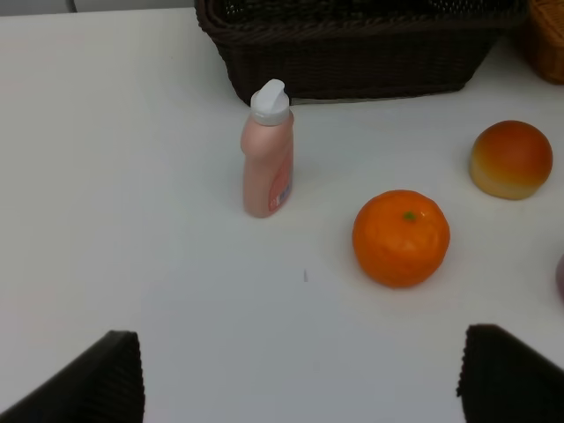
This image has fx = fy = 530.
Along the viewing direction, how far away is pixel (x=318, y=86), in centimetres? It's about 51.5 cm away.
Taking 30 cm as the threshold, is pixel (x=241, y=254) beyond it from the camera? Yes.
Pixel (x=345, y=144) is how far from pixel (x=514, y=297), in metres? I get 0.196 m.
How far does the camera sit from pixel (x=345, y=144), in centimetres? I'd estimate 50.4 cm.
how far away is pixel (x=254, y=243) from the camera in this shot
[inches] The depth is 17.2 in.
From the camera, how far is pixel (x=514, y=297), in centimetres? 41.2 cm.
